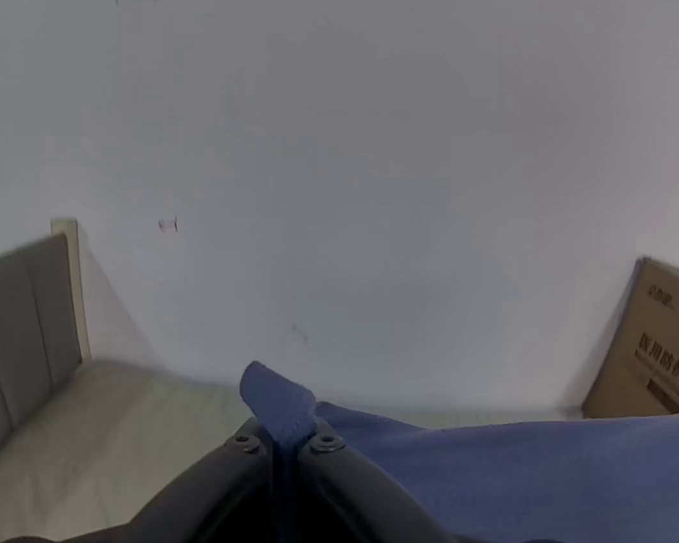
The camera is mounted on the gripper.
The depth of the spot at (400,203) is 763 mm.
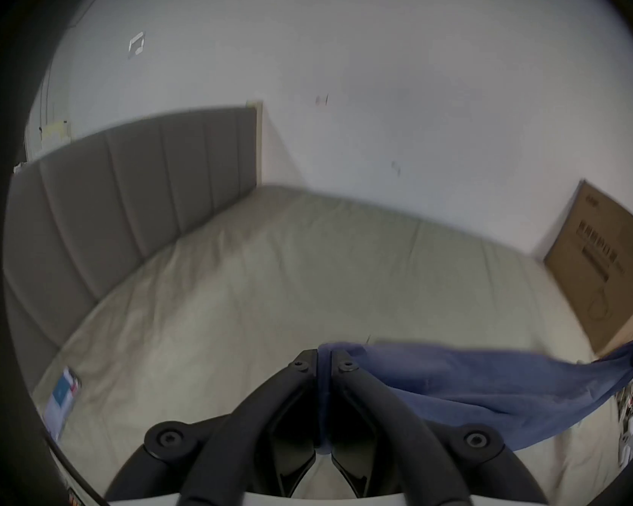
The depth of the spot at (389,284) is 463 mm.
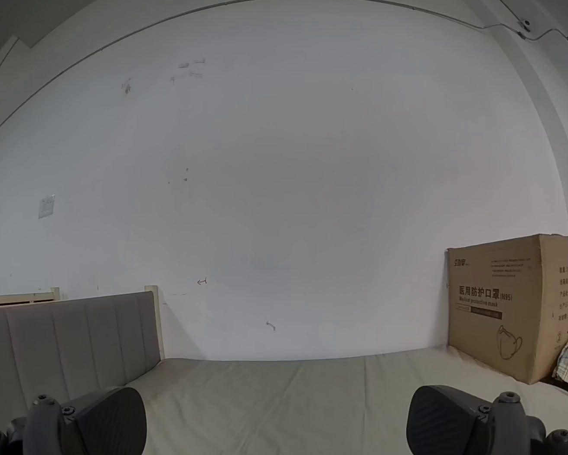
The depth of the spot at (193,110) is 1345 mm.
